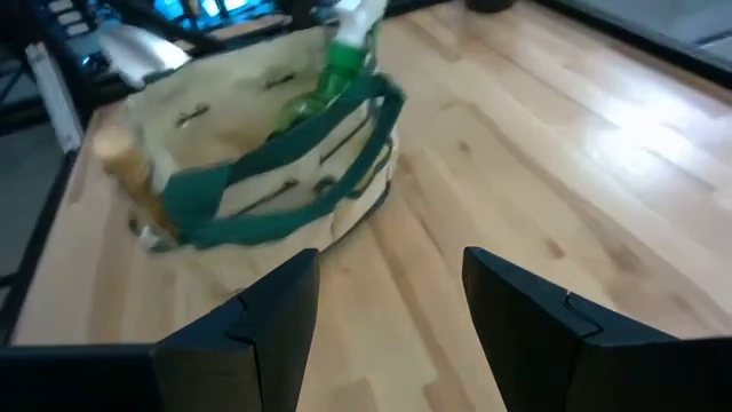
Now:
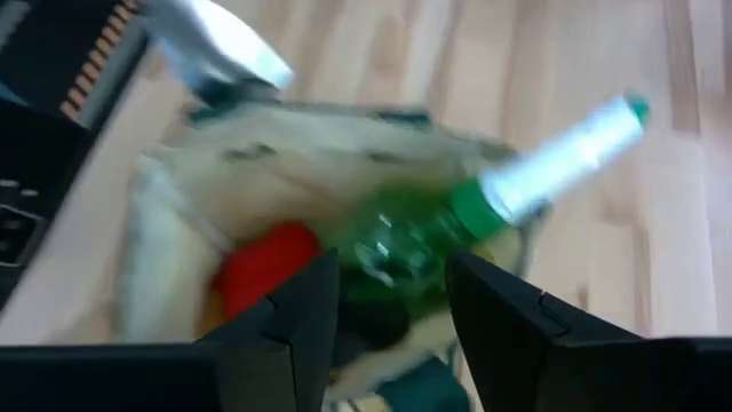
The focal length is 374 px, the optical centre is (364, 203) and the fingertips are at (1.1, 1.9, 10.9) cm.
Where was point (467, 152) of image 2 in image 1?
[321, 41]
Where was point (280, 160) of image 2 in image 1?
[213, 116]
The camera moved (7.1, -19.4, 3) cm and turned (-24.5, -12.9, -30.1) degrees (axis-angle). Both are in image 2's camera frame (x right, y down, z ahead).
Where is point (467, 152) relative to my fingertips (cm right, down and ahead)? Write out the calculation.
In image 1: (321, 41)
Lens distortion: small
Without the rotation = (321, 41) rotated by (24.5, 12.9, 30.1) degrees = (579, -186)
Shift in y = -186 - 152 = -338 px
Pixels from centre = -186 - 203 = -389 px
Depth = (focal length * move down - pixels from centre * move ahead) / shift = (374 * (-19.4) - (-389) * 3) / (-338) = (-7255.6 - (-1167)) / (-338) = -6088.6 / (-338) = 18.0 cm
Right of the camera = (x - centre x) * depth / focal length = (467 - 364) * 18.0 / 374 = 5.0 cm
Down from the camera = (y - centre y) * depth / focal length = (152 - 203) * 18.0 / 374 = -2.5 cm
From the fingertips = (right, down, depth) - fingertips = (5.0, -2.5, 18.0) - (1.1, 1.9, 10.9) = (3.9, -4.4, 7.1) cm
Would the fingertips close on that exact spot? no
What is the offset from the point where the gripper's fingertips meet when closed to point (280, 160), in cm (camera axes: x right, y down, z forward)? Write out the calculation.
In image 1: (213, 116)
Lens distortion: small
Without the rotation = (213, 116) rotated by (24.5, 12.9, 30.1) degrees = (398, -129)
Shift in y = -129 - 160 = -289 px
Pixels from centre = -129 - 203 = -332 px
Depth = (focal length * move down - pixels from centre * move ahead) / shift = (374 * (-19.4) - (-332) * 3) / (-289) = (-7255.6 - (-996)) / (-289) = -6259.6 / (-289) = 21.7 cm
Right of the camera = (x - centre x) * depth / focal length = (280 - 364) * 21.7 / 374 = -4.9 cm
Down from the camera = (y - centre y) * depth / focal length = (160 - 203) * 21.7 / 374 = -2.5 cm
From the fingertips = (right, down, depth) - fingertips = (-4.9, -2.5, 21.7) - (1.1, 1.9, 10.9) = (-6.0, -4.4, 10.8) cm
Would the fingertips close on that exact spot? no
